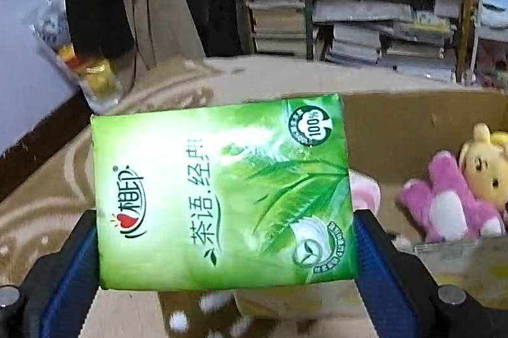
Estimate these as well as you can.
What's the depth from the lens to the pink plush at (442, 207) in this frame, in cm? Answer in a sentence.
The pink plush at (442, 207) has a depth from the camera of 28.1 cm.

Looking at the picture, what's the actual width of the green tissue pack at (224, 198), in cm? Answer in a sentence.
A gripper closing on the green tissue pack at (224, 198) needs an opening of about 6.9 cm.

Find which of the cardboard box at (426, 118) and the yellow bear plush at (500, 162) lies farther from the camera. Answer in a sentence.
Checking the cardboard box at (426, 118) against the yellow bear plush at (500, 162), the farther from the camera turns out to be the cardboard box.

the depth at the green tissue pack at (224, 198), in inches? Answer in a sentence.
The green tissue pack at (224, 198) sits 3.9 in from the camera.

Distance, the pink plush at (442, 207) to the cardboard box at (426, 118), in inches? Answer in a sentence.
Measured point to point, the pink plush at (442, 207) and the cardboard box at (426, 118) are 3.1 in apart.

